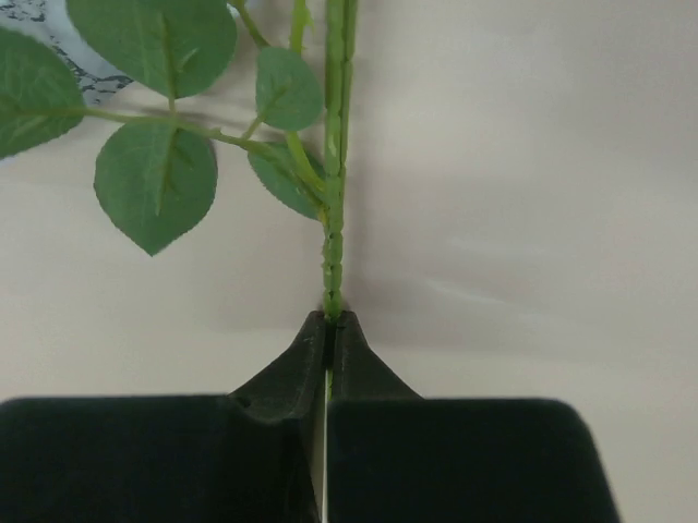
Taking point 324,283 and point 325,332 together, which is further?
point 324,283

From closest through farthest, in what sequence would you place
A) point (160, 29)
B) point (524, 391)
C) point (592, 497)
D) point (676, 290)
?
point (592, 497), point (160, 29), point (676, 290), point (524, 391)

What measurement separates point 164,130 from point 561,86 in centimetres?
10.8

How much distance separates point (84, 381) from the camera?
16.8cm

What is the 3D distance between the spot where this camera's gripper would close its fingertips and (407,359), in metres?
0.032

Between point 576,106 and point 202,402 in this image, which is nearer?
point 202,402

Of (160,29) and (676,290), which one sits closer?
(160,29)

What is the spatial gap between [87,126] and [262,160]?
0.053 metres

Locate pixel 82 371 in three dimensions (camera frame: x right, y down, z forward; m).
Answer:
(-0.105, 0.042, 0.166)

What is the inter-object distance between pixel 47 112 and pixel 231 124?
45 millimetres

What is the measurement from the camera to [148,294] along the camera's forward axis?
14.8 centimetres

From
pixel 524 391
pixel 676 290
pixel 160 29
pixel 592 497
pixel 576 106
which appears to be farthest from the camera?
pixel 524 391

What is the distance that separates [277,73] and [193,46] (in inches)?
0.80

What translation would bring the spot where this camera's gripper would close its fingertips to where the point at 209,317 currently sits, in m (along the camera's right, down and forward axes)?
(-0.044, -0.001, 0.003)

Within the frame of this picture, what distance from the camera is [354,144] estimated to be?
0.123m

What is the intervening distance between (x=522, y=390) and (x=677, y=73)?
113 millimetres

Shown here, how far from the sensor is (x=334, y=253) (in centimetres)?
13.6

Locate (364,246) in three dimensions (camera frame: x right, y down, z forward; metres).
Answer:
(0.004, -0.005, 0.138)

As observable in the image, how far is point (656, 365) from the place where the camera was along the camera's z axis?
6.09 inches

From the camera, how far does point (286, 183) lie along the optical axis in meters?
0.123

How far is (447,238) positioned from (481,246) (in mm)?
11

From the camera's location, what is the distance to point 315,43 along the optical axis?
109mm

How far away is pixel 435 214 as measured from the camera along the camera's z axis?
13.2 centimetres

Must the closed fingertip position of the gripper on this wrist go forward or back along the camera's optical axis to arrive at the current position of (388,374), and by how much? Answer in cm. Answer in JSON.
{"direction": "back", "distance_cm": 6.0}

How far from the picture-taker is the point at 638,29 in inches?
4.22

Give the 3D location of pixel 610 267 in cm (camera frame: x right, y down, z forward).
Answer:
(8.4, 0.1, 13.7)

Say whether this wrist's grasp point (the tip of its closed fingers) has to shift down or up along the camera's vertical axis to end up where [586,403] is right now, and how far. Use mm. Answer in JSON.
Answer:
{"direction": "down", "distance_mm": 35}
